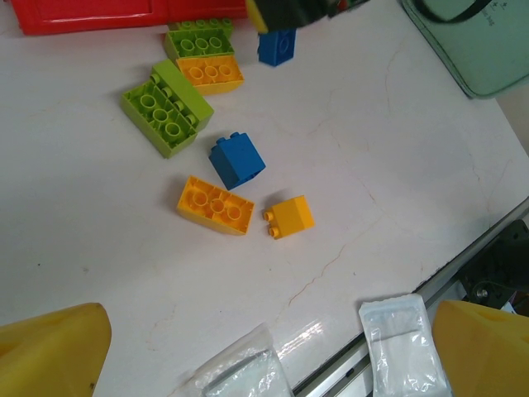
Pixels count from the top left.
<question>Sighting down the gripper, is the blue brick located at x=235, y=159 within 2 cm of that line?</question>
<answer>no</answer>
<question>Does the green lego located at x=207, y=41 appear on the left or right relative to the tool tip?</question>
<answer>Left.</answer>
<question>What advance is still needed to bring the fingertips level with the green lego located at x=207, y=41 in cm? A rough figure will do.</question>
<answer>Looks like 31 cm.</answer>
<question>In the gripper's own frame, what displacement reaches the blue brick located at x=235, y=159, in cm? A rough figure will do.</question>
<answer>Measured from the fingertips in the gripper's own frame, the blue brick located at x=235, y=159 lies 3 cm to the left, 2 cm down and 21 cm forward.</answer>
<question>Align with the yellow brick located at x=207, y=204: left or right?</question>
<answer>Easy: left.</answer>
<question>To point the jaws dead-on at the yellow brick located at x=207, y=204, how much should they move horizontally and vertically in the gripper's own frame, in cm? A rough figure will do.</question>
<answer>You'd move 5 cm to the left and 5 cm down.</answer>
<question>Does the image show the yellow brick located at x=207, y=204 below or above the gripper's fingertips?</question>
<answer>The yellow brick located at x=207, y=204 appears above the gripper's fingertips in the image.</answer>
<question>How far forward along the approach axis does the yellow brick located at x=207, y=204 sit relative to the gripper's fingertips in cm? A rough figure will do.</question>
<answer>Approx. 18 cm.</answer>
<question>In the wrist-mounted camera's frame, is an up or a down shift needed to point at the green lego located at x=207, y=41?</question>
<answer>Looks like up.</answer>
